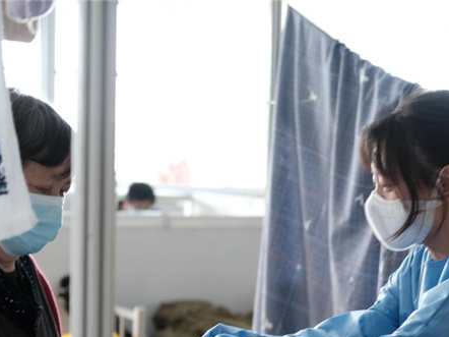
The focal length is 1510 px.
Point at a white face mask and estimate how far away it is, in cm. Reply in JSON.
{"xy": [396, 220], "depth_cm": 267.1}
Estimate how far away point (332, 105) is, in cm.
373.9
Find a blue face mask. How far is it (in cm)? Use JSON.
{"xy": [40, 229], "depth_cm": 256.2}
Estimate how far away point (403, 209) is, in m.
2.647
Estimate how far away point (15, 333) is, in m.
2.613
